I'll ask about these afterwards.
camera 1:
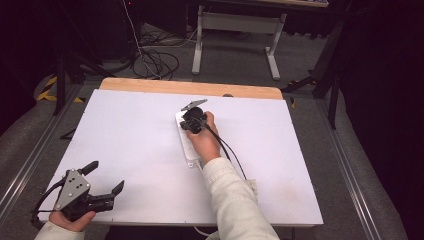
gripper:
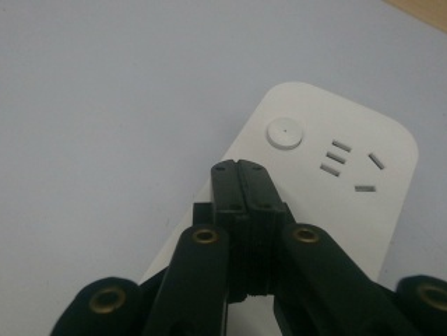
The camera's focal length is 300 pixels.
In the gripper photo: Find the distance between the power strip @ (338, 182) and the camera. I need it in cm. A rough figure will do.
12 cm.
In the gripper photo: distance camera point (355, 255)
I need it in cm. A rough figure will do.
11 cm.
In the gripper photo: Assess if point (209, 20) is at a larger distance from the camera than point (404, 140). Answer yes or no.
Yes.
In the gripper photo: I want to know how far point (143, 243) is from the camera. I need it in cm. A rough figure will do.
14 cm.
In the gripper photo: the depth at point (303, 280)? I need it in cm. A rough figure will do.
6 cm.
